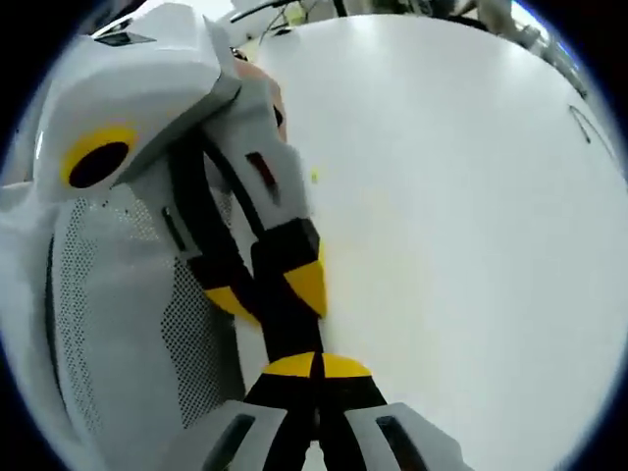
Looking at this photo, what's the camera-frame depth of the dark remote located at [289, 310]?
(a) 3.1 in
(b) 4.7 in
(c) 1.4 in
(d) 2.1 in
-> (b)
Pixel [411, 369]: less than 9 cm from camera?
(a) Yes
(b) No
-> (b)
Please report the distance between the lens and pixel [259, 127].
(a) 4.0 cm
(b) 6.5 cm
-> (b)
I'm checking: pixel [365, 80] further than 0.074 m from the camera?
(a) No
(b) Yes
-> (b)
